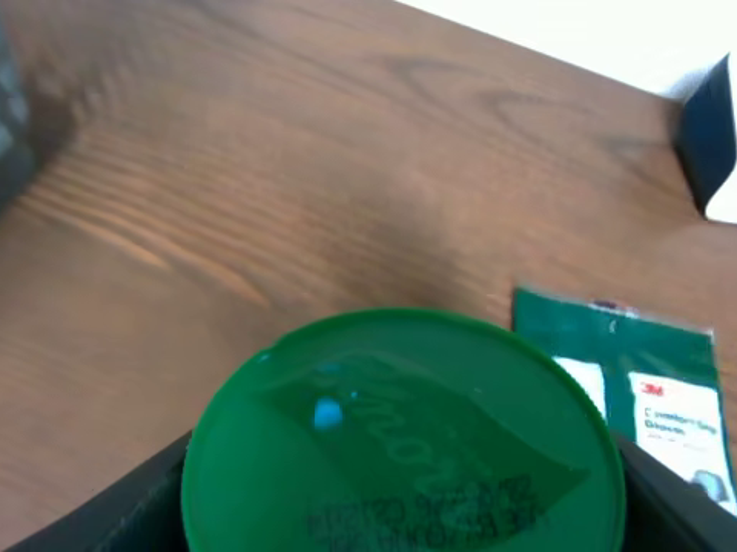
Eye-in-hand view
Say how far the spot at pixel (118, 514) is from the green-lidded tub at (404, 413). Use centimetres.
4 centimetres.
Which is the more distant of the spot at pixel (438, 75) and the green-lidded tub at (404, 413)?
The spot at pixel (438, 75).
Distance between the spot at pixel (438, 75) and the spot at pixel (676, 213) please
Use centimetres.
23 centimetres.
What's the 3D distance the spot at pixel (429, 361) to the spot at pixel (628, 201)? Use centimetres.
37 centimetres.
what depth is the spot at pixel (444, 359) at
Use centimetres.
8 centimetres.
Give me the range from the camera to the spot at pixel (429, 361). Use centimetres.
8 centimetres.
